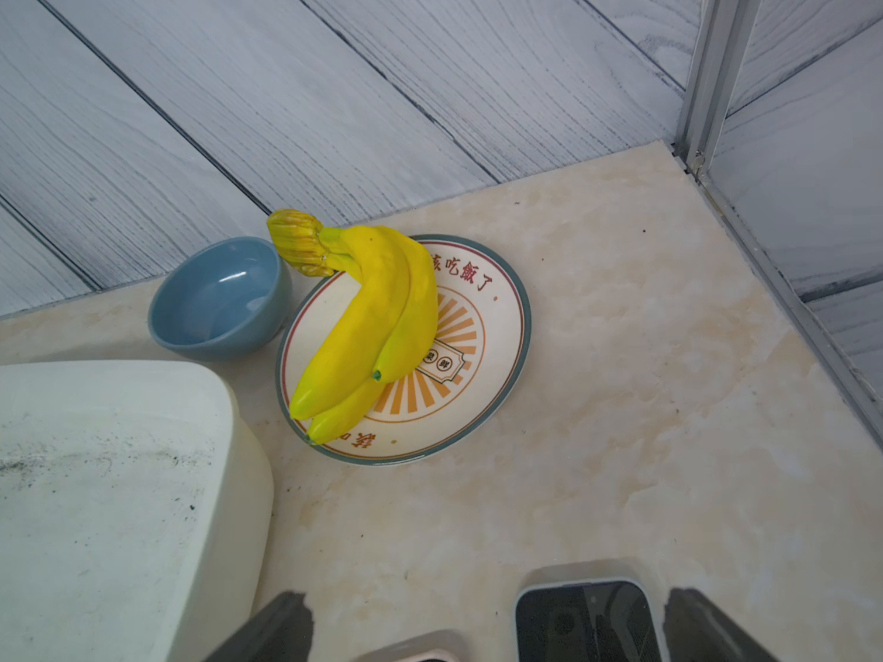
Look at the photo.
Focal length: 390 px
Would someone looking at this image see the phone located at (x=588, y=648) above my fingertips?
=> No.
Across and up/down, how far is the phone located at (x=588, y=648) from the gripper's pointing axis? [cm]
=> The gripper should go 4.9cm to the right and 11.9cm down.
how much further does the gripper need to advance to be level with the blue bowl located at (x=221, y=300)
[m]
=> Close to 0.293m.
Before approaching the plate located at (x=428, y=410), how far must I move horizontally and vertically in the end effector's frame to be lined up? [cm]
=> It's 4.5cm to the left and 6.1cm down.
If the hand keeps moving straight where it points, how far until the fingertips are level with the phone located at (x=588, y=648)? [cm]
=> About 5.6cm along the axis.
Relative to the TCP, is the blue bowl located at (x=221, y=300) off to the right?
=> No.
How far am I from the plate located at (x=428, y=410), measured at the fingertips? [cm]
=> It's 18.8cm.
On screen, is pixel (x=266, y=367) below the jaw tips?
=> No.
